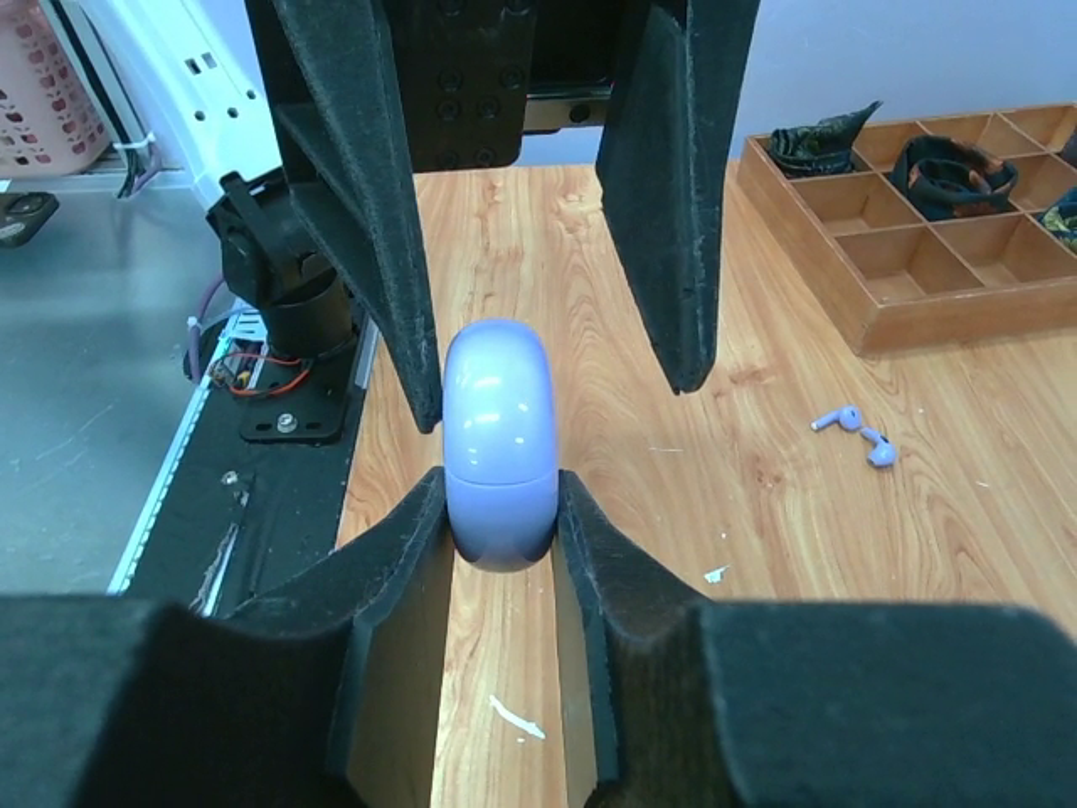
Q1. Quick question, how long is the charging case @ (498,428) in mm?
A1. 46 mm

Q2. Estimate the distance between the camera and the charging case @ (498,428). (Unit: mm)
A2. 110 mm

Q3. Width of the charging case @ (498,428) please. (Unit: mm)
A3. 20 mm

